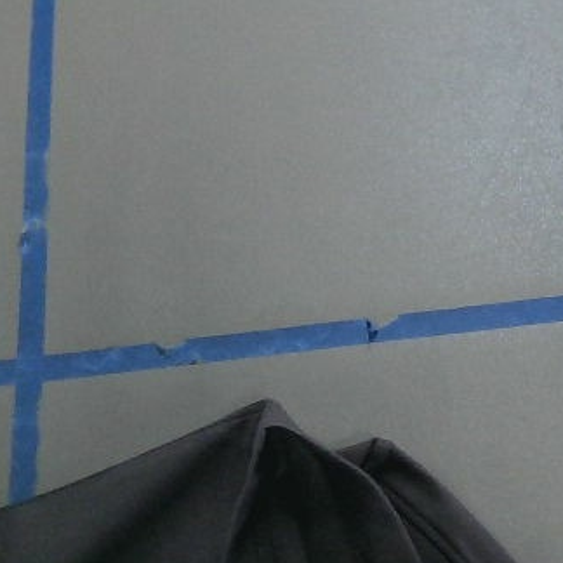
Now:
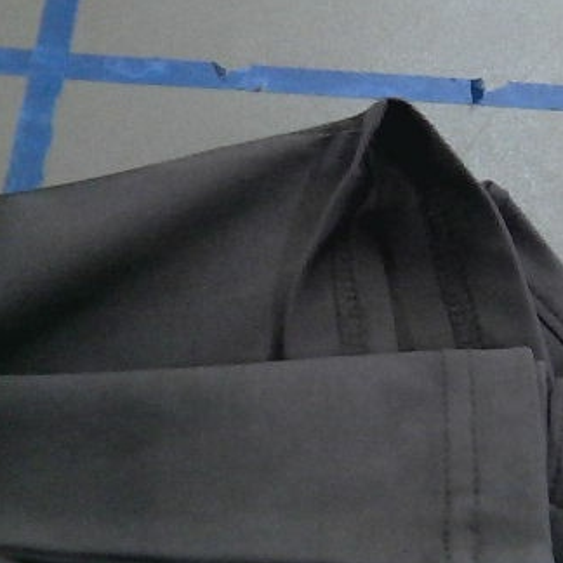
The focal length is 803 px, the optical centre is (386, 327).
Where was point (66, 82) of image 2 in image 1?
[45, 384]
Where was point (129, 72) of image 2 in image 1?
[91, 366]
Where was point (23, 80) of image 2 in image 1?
[11, 389]
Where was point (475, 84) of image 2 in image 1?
[369, 326]
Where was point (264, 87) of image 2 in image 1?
[199, 359]
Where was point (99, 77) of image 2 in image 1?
[69, 375]
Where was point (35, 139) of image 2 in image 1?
[26, 442]
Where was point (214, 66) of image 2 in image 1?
[156, 347]
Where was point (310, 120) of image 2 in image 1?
[236, 385]
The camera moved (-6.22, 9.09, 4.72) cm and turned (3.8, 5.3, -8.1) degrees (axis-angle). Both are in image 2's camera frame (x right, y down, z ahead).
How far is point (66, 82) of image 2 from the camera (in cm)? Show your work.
Same point in image 1: (45, 384)
Lens distortion: small
With the camera's turn undone = (45, 384) rotated by (-3.8, -5.3, 8.1) degrees = (-57, 385)
Parallax in y = 385 - 82 = 303 px
Pixels from centre = 385 - 327 = 58 px
Depth = (focal length * move down - pixels from centre * move ahead) / parallax = (803 * 9.09 - 58 * 4.72) / 303 = (7299.27 - 273.76) / 303 = 7025.51 / 303 = 23.2 cm
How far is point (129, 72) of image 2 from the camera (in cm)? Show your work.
Same point in image 1: (91, 366)
Lens distortion: small
With the camera's turn undone = (91, 366) rotated by (-3.8, -5.3, 8.1) degrees = (-4, 373)
Parallax in y = 373 - 72 = 301 px
Pixels from centre = 373 - 327 = 46 px
Depth = (focal length * move down - pixels from centre * move ahead) / parallax = (803 * 9.09 - 46 * 4.72) / 301 = (7299.27 - 217.12) / 301 = 7082.15 / 301 = 23.5 cm
